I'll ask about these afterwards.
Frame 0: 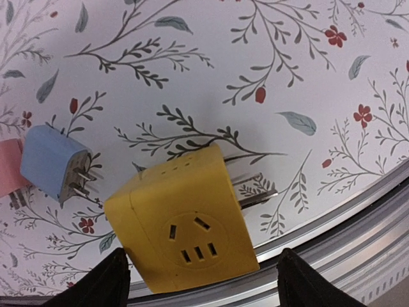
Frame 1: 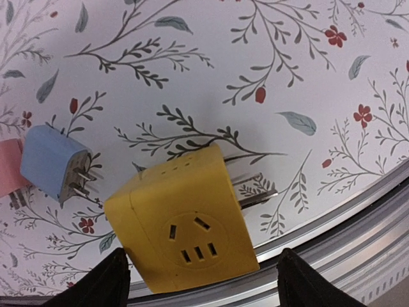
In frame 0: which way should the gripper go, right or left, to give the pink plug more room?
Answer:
Right
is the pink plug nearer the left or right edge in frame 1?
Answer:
Left
